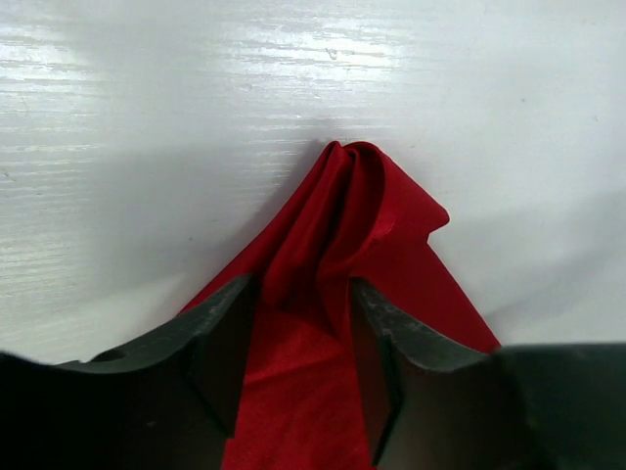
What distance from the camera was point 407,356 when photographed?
2.73 inches

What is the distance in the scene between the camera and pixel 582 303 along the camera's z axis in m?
0.293

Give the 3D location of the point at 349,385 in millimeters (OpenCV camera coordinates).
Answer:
(19, 81, 213)

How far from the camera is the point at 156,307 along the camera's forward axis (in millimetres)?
162

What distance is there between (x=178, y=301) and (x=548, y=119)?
0.694 feet

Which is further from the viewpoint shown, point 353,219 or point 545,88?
point 545,88

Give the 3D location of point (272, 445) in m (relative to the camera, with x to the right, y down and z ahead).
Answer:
(-0.024, 0.112, 0.209)

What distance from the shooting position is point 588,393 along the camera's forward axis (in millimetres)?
31

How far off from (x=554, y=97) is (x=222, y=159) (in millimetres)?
177

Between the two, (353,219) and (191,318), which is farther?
(353,219)

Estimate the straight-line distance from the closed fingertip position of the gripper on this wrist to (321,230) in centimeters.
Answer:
2.5

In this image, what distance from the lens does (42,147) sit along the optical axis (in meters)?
0.126

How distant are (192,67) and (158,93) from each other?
15 millimetres

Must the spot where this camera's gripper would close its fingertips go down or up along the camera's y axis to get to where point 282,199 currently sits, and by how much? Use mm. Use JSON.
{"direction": "up", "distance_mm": 34}

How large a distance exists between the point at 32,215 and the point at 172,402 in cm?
10.4

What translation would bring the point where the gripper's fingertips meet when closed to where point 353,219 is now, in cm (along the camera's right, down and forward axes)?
(2.1, -2.5, 0.9)

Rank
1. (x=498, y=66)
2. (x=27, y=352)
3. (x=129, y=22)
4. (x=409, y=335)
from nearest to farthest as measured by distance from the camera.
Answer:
(x=409, y=335), (x=129, y=22), (x=27, y=352), (x=498, y=66)

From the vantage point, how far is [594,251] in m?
0.273

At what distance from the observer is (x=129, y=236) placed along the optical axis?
14.7 cm

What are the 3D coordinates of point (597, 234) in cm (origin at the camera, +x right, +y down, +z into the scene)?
(19.7, -0.4, 26.6)

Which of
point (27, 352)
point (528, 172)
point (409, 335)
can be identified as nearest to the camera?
point (409, 335)

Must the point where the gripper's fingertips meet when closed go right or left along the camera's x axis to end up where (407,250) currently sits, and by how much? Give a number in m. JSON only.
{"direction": "right", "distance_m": 0.049}

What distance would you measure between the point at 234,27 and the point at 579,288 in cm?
29.4

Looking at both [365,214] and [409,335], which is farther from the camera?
[365,214]

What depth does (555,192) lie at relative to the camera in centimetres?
23.1

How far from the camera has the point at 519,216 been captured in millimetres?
228

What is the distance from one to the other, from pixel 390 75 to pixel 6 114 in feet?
0.457
